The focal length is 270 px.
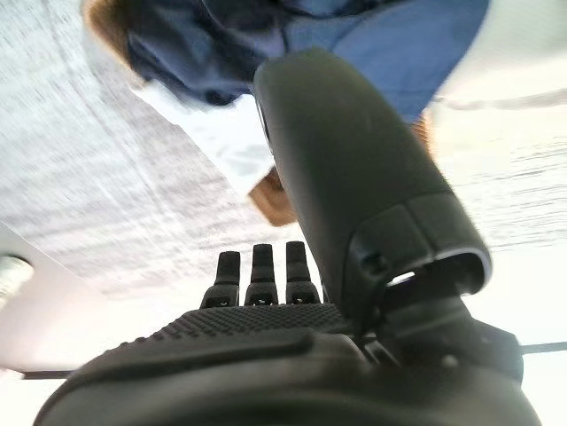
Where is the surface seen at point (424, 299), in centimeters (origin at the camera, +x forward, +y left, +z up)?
(5.5, -2.9, -1.8)

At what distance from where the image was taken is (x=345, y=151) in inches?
2.70

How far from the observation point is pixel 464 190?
0.658m

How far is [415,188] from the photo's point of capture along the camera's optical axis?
61 millimetres

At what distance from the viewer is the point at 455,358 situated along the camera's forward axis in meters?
0.049

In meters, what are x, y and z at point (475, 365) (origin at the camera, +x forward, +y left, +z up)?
(0.048, -0.035, -0.028)

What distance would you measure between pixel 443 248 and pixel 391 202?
0.013m

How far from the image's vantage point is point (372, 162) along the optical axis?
0.065 meters

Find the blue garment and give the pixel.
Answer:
(398, 44)

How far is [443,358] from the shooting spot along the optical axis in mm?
50

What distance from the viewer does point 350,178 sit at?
65 millimetres

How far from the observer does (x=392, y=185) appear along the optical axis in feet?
0.201

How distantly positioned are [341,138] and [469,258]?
0.040 meters

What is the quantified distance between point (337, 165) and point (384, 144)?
13 millimetres
